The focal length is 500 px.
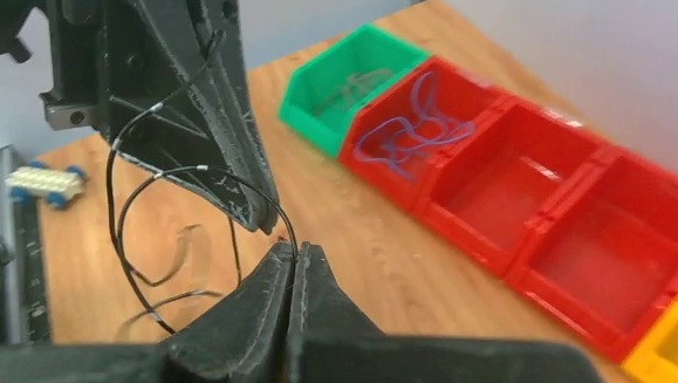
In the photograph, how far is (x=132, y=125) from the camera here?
0.648 feet

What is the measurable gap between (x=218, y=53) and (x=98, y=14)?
0.147 feet

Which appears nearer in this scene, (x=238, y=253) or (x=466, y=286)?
(x=466, y=286)

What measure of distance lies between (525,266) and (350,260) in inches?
7.27

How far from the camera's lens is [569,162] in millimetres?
579

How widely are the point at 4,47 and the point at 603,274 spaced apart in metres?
0.55

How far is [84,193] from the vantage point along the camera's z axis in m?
0.68

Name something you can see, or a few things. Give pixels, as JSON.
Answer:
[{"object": "blue cable", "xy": [419, 127]}]

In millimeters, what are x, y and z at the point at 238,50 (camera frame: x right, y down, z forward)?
(-38, -52, 186)

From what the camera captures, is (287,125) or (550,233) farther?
(287,125)

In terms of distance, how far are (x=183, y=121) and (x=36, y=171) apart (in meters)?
0.61

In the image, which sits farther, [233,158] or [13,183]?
[13,183]

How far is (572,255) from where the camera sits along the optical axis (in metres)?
0.54

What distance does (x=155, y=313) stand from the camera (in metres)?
0.55

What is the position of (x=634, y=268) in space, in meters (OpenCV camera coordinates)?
(0.301, 0.079, 0.528)

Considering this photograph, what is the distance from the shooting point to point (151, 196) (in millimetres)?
665

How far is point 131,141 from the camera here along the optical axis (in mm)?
200

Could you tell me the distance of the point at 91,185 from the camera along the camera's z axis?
0.69 meters
